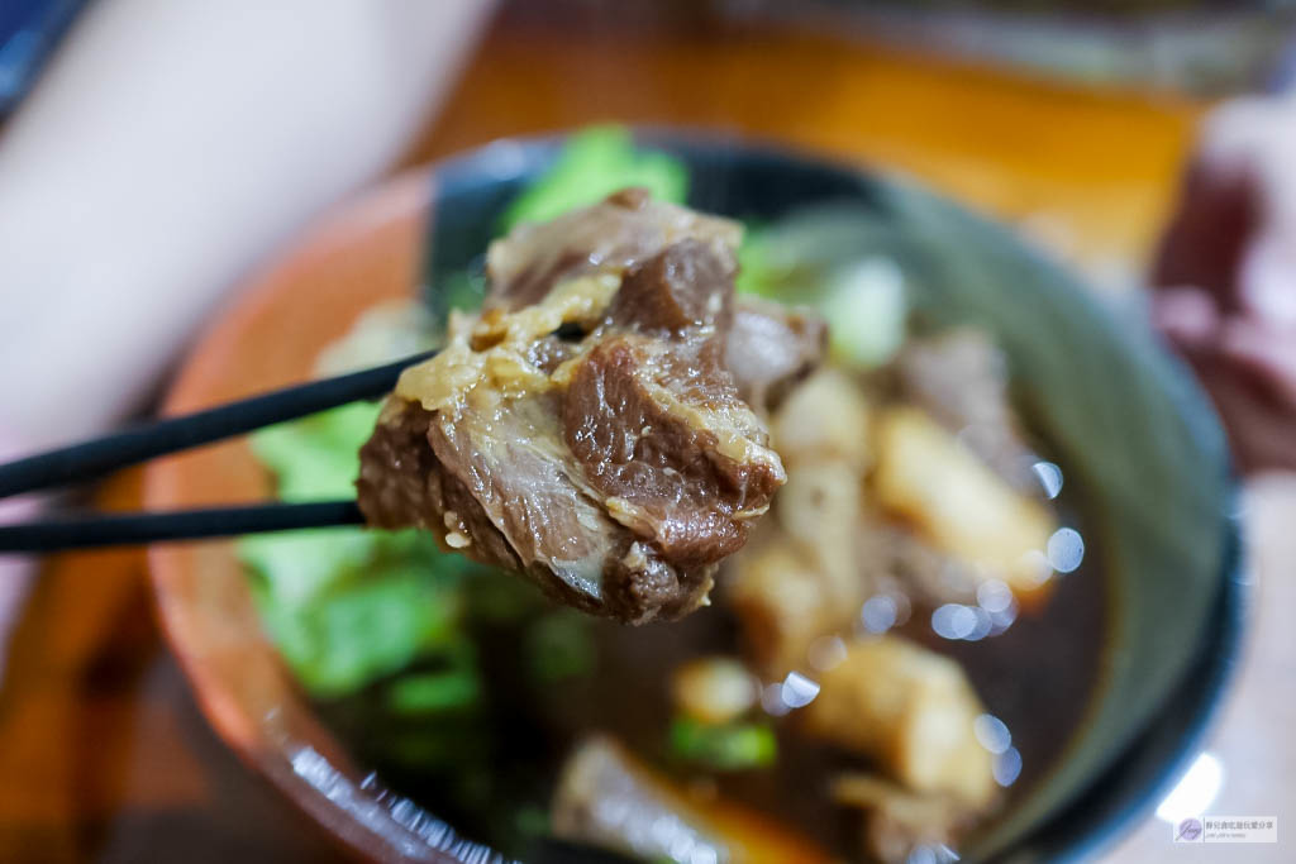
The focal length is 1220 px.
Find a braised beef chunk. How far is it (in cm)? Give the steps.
Pixel: (587, 416)
Opposite edges: (509, 568), (689, 214)
Span in the image = √((689 - 509)² + (568 - 214)²) = 397 px
True span ≈ 4.7 cm
Distance = focal length × true span / span in the image = 1220 × 4.7 / 397 = 14.4 cm
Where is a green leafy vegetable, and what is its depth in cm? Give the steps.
Pixel: (349, 572)
Opposite edges: (287, 424), (405, 703)
Span in the image = √((405 - 287)² + (703 - 424)²) = 303 px
True span ≈ 5.8 cm
Distance = focal length × true span / span in the image = 1220 × 5.8 / 303 = 23.4 cm
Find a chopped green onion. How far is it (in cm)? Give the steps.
Pixel: (723, 744)
Opposite edges: (668, 740), (777, 749)
Span in the image = √((777 - 668)² + (749 - 740)²) = 109 px
True span ≈ 2.0 cm
Distance = focal length × true span / span in the image = 1220 × 2.0 / 109 = 22.4 cm
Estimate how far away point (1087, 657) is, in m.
0.226
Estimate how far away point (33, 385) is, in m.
0.245
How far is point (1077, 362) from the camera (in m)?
0.249
